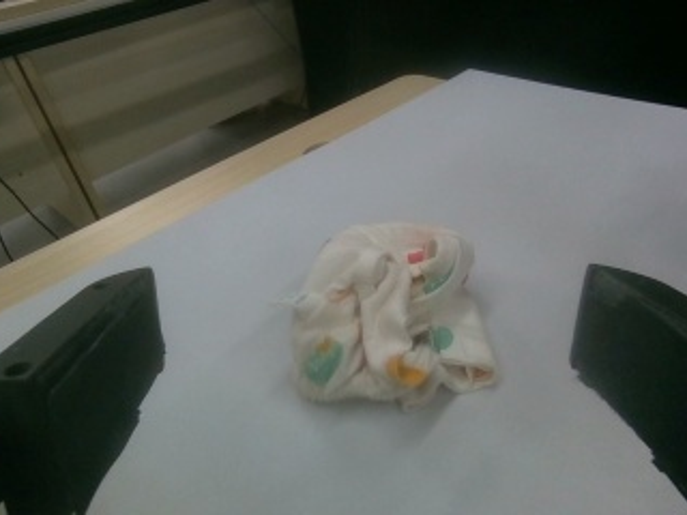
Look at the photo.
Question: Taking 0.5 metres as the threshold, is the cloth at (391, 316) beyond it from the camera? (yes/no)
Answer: no

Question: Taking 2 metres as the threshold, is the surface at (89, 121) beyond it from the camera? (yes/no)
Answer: no

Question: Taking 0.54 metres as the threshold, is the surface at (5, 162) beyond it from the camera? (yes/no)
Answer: yes

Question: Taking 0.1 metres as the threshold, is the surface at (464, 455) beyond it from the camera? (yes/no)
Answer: yes

